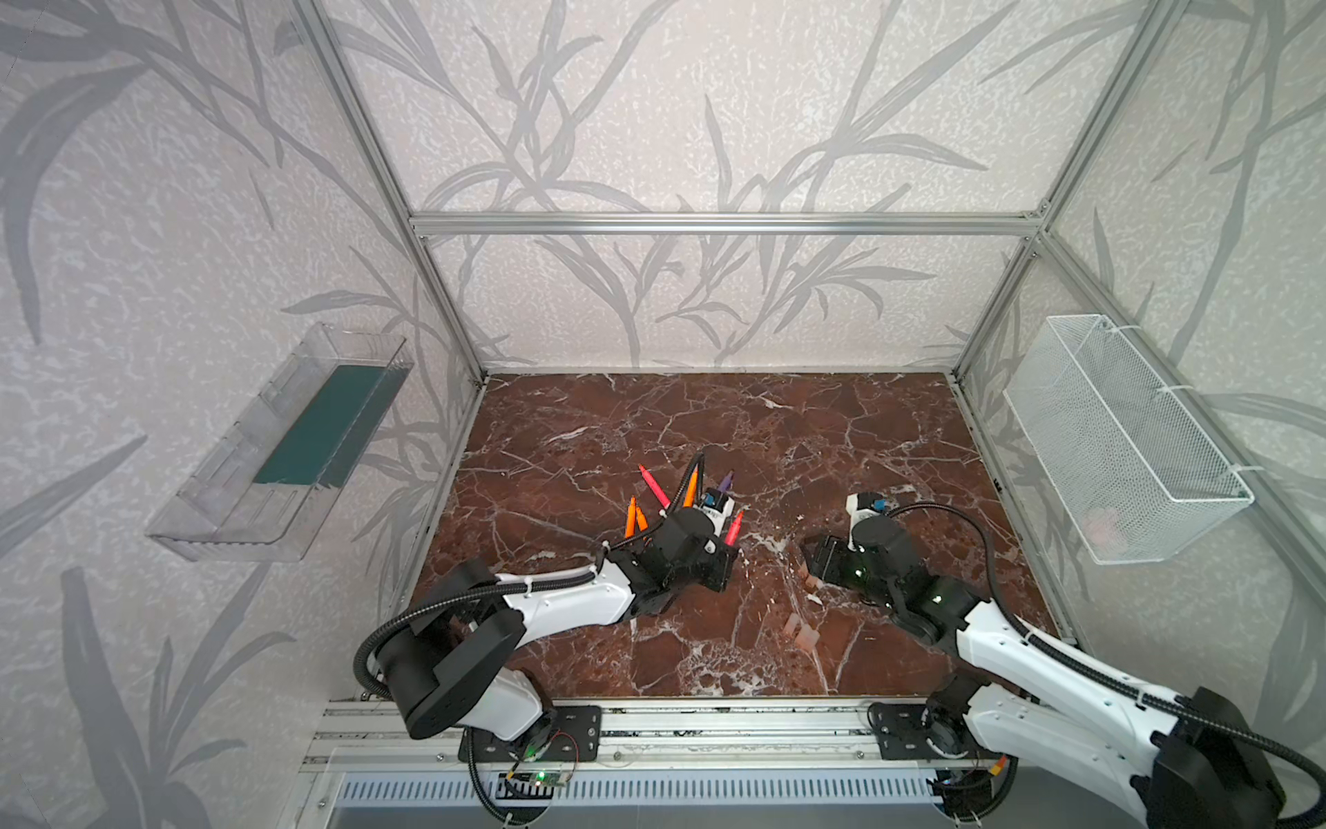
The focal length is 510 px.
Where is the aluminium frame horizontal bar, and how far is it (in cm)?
(420, 224), 95.4 cm
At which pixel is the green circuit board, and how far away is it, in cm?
(520, 778), 71.9 cm
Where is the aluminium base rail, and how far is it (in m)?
(631, 752), 0.742 m
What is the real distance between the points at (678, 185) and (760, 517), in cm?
64.3
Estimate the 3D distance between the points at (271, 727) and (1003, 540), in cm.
120.0
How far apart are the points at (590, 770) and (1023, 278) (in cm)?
118.2
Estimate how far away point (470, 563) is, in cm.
48.3
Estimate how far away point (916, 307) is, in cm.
115.3
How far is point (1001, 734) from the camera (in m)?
0.599
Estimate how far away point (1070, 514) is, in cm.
77.1
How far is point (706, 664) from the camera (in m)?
0.822
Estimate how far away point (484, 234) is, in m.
0.998
